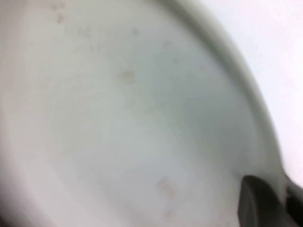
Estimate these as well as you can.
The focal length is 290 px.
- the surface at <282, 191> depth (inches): 3.9
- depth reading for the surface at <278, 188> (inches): 4.1
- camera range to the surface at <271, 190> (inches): 3.9
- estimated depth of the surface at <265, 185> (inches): 4.0
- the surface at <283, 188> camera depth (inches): 4.0
